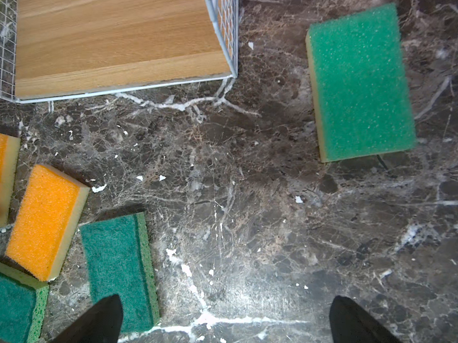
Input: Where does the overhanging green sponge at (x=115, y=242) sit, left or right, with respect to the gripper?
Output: left
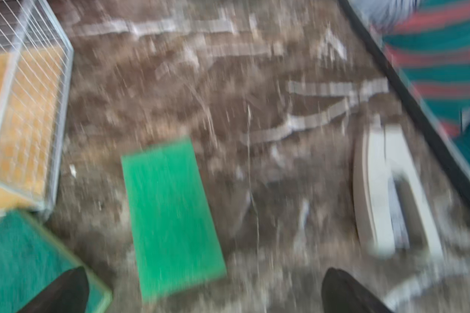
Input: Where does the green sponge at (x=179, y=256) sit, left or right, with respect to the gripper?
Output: left
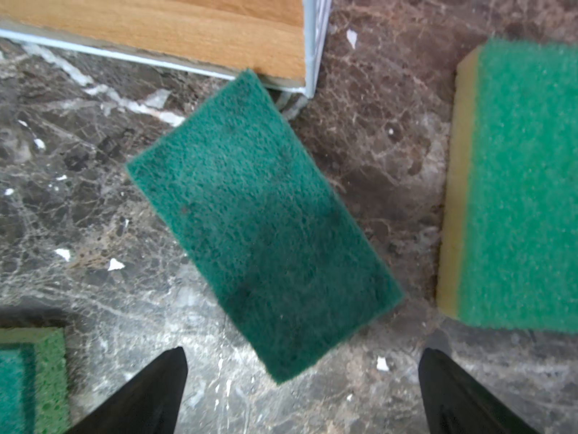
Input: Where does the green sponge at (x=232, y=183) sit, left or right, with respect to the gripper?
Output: left
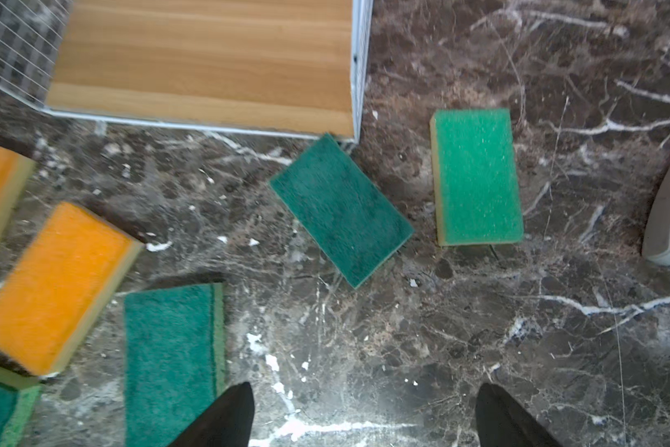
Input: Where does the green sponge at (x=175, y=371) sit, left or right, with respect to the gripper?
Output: left
